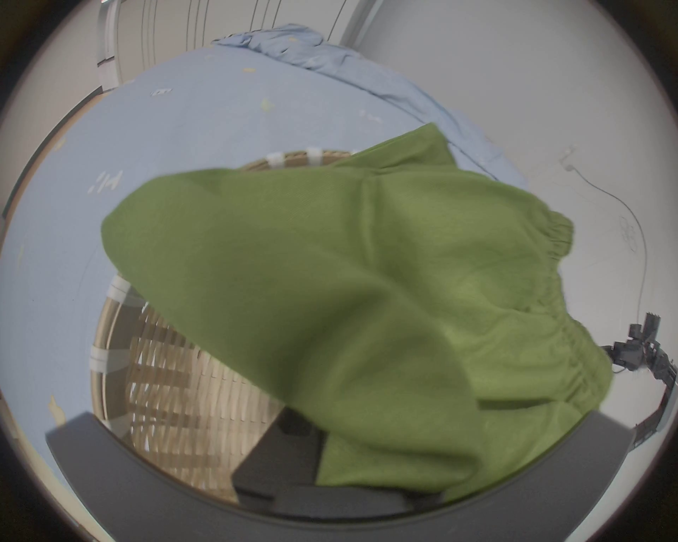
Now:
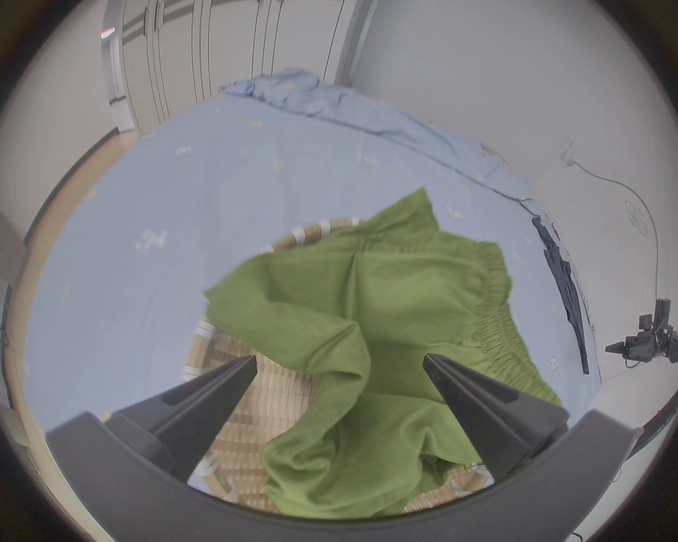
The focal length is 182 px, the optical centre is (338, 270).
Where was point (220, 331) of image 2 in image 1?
[136, 292]
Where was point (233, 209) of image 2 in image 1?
[204, 148]
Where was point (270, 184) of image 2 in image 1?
[253, 125]
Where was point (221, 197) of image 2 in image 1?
[193, 136]
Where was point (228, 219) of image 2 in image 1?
[196, 159]
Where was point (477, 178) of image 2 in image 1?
[479, 161]
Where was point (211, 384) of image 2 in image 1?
on the gripper
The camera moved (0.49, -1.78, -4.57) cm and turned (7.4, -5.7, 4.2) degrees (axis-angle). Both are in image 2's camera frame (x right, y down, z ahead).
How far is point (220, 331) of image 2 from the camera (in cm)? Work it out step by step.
In image 1: (136, 292)
Lens distortion: too large to triangulate
Estimated depth: about 9.7 cm
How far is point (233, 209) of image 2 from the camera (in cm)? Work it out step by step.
In image 1: (204, 148)
Lens distortion: too large to triangulate
Estimated depth: about 22.6 cm
